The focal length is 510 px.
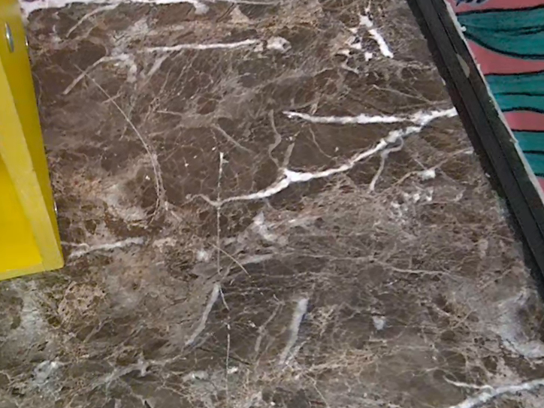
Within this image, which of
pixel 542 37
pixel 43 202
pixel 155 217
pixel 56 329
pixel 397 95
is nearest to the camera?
pixel 43 202

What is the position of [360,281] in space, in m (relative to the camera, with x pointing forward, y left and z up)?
(0.341, -0.051, -0.047)

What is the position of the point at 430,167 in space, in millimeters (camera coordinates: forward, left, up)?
(391, -98, 18)

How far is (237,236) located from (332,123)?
106 mm

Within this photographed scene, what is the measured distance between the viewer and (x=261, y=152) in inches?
14.47

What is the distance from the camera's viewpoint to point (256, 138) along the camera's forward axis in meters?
0.372

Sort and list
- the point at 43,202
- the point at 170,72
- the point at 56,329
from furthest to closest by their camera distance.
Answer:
the point at 170,72 → the point at 56,329 → the point at 43,202

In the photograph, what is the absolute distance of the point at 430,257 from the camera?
0.360 metres

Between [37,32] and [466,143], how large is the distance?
0.312 metres

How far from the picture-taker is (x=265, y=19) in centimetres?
42.1

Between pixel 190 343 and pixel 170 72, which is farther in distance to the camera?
pixel 170 72

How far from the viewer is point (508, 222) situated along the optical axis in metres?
0.387

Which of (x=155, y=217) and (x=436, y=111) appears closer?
(x=155, y=217)

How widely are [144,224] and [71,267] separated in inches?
2.15

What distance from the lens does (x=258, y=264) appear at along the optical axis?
0.330 m

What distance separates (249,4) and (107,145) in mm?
156

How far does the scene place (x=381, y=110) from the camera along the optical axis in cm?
40.4

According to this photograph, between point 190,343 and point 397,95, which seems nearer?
point 190,343

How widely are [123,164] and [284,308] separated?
13.8 centimetres

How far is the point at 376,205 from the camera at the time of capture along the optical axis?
36.9cm

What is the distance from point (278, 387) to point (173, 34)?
0.251 metres

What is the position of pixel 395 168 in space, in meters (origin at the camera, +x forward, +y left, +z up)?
(0.385, -0.076, 0.018)

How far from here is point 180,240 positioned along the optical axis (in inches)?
12.76
